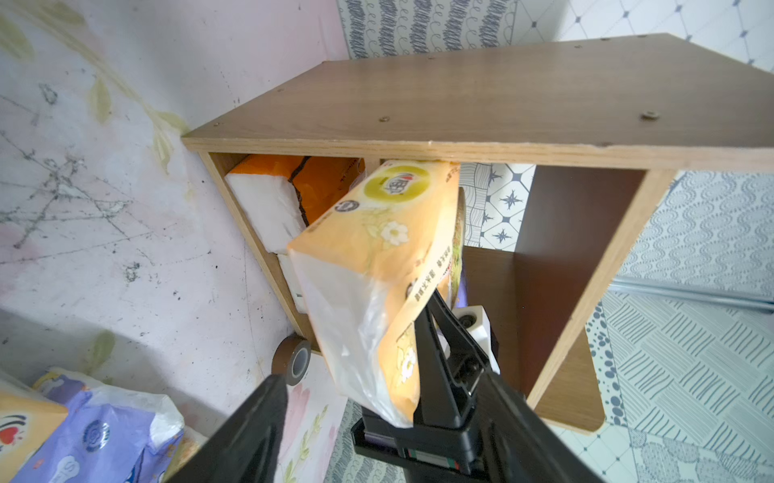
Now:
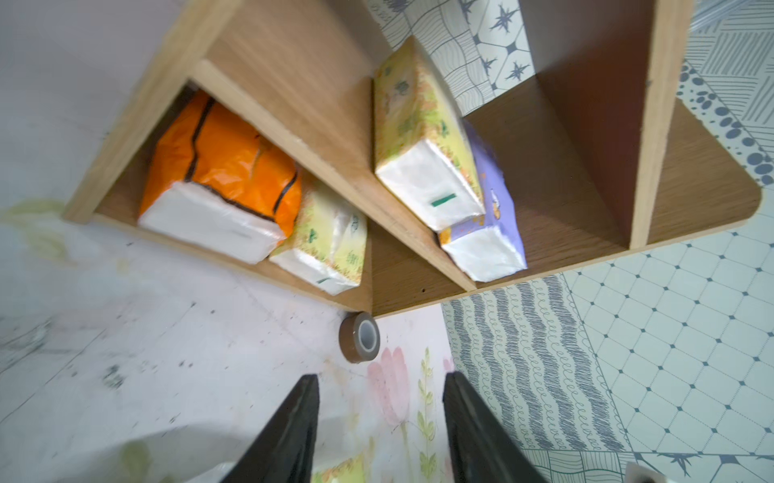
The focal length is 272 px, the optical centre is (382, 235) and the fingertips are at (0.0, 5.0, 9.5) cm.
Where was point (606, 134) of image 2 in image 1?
[539, 326]
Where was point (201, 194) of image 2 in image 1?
[287, 192]
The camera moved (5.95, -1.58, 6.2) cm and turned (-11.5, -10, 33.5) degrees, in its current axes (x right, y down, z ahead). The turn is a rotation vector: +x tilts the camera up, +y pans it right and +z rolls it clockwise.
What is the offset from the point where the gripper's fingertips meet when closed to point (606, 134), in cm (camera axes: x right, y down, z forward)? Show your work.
Same point in image 1: (539, 326)
Lens distortion: small, but non-square pixels can throw off triangulation
Depth by eye: about 18.9 cm
Right of the camera: about 15.7 cm
Down from the camera: about -6.6 cm
Offset = (right, down, depth) - fingertips = (15.7, -6.6, 18.9) - (0.0, 5.0, 9.5) = (15.7, -11.6, 9.4) cm
Would closing now pinch that exact spot? no
